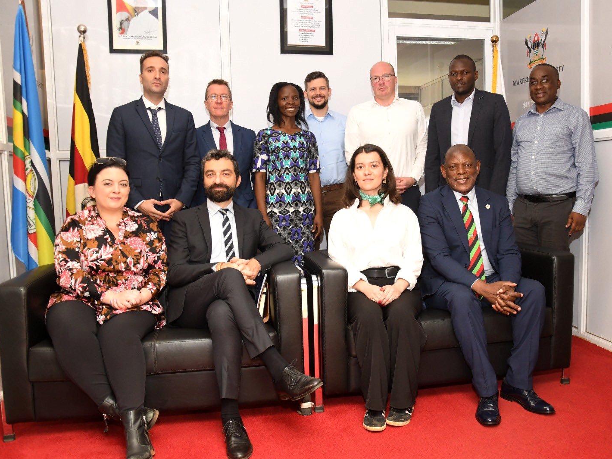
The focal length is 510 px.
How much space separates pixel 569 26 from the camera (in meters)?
3.64

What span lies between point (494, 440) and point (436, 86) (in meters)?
3.42

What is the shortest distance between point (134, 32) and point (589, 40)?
339 centimetres

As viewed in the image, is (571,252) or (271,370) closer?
(271,370)

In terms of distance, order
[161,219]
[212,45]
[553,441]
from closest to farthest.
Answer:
[553,441] → [161,219] → [212,45]

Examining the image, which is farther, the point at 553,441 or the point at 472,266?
the point at 472,266

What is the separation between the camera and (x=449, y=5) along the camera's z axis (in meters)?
4.69

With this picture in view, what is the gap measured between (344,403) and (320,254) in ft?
2.59

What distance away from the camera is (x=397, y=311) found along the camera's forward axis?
2.43 metres

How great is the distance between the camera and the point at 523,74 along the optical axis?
13.9 ft

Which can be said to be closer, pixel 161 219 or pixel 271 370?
pixel 271 370

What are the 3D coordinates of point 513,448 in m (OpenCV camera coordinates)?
(0.86, 0.91, 2.10)

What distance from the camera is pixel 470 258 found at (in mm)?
2806

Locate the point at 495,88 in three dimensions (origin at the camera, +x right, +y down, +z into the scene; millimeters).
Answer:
(1590, -1182, 4244)

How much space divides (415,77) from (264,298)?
2959 mm

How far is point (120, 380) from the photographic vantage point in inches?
84.3

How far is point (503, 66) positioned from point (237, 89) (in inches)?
94.8

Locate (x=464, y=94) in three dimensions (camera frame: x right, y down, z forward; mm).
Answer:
(1134, -963, 3616)

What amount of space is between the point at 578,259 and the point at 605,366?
895mm

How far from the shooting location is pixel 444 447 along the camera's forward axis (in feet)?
7.01

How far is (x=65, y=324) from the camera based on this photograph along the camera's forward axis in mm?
2221

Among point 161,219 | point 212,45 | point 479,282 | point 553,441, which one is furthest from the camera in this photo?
point 212,45

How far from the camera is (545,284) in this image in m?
2.72
